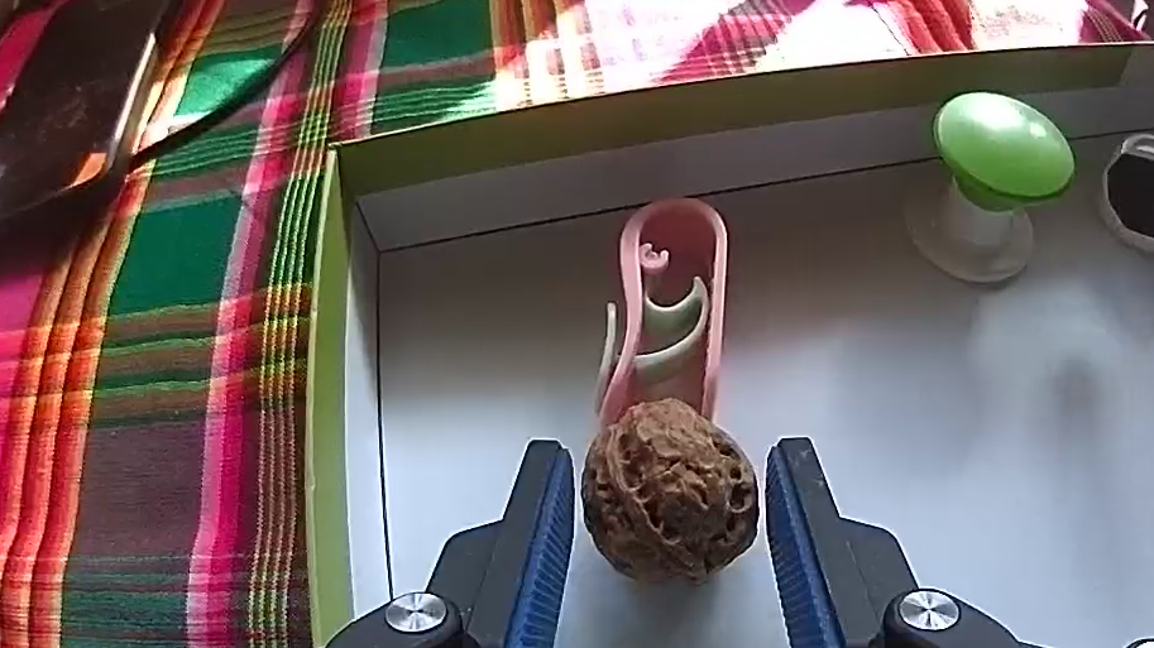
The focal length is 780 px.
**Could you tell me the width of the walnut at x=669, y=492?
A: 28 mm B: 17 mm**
A

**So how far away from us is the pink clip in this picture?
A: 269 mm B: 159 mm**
B

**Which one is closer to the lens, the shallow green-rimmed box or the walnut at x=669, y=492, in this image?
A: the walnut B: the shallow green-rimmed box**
A

